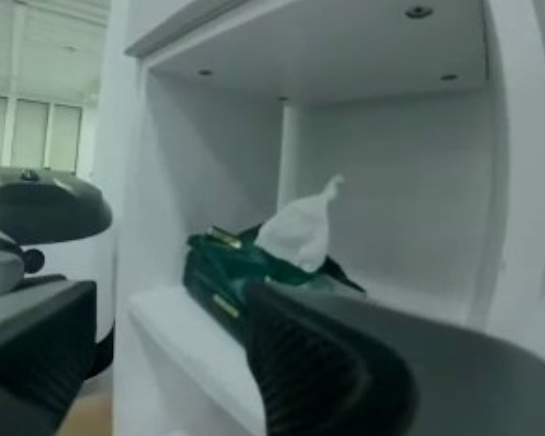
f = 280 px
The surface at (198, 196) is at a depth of 11.9 inches.
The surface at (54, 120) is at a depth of 132.8 inches.
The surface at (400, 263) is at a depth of 13.1 inches.
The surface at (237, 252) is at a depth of 9.0 inches.
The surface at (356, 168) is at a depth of 14.0 inches.
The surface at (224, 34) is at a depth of 6.3 inches.
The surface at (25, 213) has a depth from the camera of 16.3 inches.
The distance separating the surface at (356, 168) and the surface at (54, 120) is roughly 190.9 inches.
